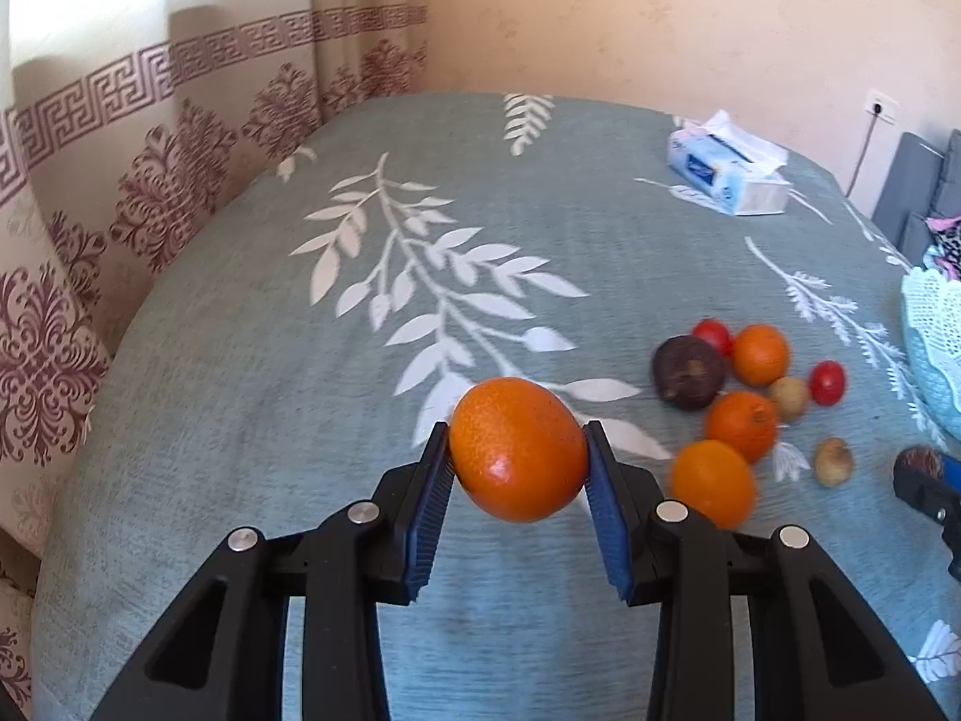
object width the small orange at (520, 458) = 3.3cm
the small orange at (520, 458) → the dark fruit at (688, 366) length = 14.2cm
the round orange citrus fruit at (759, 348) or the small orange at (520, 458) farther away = the round orange citrus fruit
